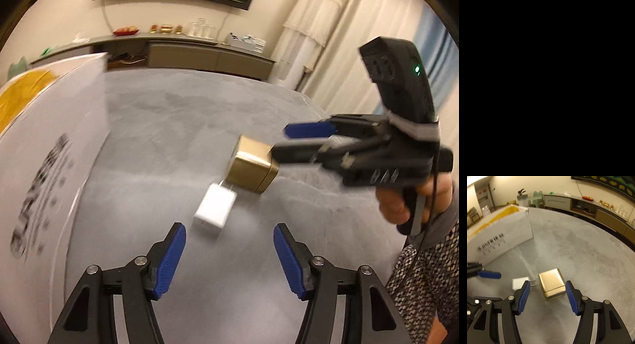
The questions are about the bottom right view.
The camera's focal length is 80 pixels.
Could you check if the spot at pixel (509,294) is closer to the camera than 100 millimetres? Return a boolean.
False
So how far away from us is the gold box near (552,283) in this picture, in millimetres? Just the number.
148
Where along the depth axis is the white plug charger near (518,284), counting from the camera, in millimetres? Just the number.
179
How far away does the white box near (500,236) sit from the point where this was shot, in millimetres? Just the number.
206
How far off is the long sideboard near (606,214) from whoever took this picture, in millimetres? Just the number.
870
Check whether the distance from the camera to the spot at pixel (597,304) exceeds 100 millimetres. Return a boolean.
False
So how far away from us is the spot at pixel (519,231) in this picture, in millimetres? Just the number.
245
